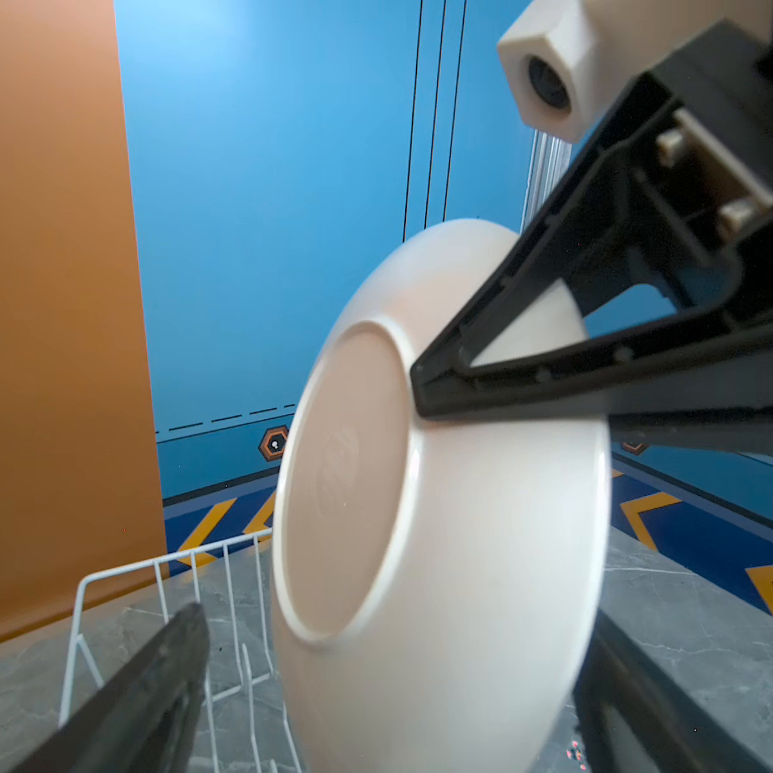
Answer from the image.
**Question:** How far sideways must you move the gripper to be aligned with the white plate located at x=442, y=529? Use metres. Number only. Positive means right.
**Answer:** 0.012

